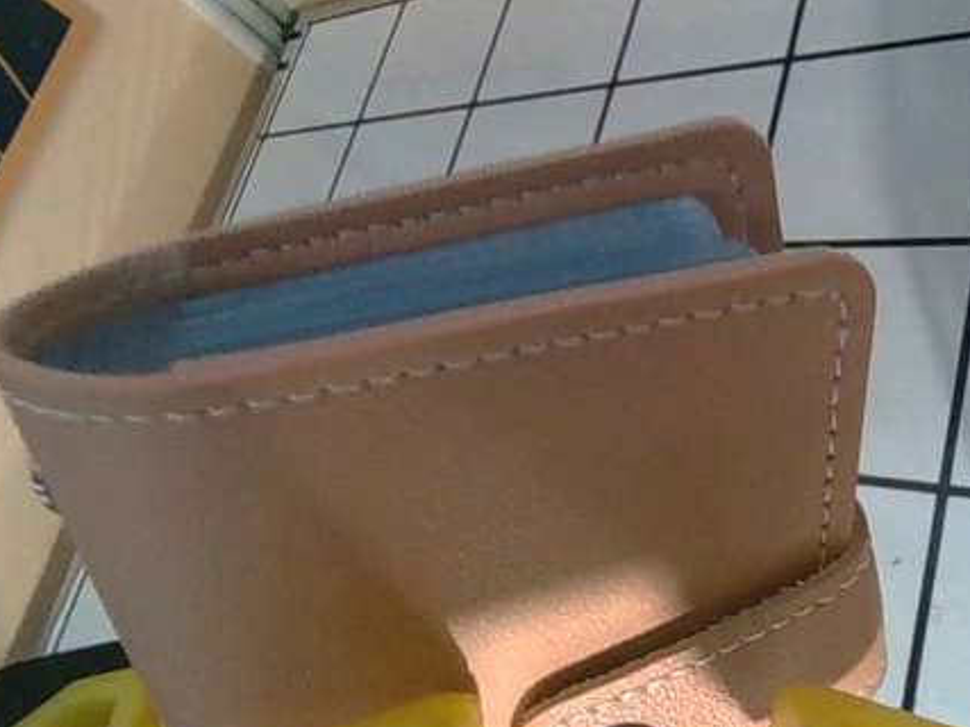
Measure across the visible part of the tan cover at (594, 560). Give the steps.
Real span ≈ 7.1 cm
Edges: (132, 655), (856, 507)
Span in pixels = sqrt((856 - 132)^2 + (655 - 507)^2) = 739 px
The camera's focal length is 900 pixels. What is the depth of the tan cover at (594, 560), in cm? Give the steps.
Depth = focal length * real span / span in pixels = 900 * 7.1 / 739 = 8.6 cm
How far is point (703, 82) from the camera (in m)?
0.446
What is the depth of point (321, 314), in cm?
8.0
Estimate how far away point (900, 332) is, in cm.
34.7
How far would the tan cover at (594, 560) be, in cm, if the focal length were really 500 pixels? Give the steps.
Depth = focal length * real span / span in pixels = 500 * 7.1 / 739 = 4.8 cm
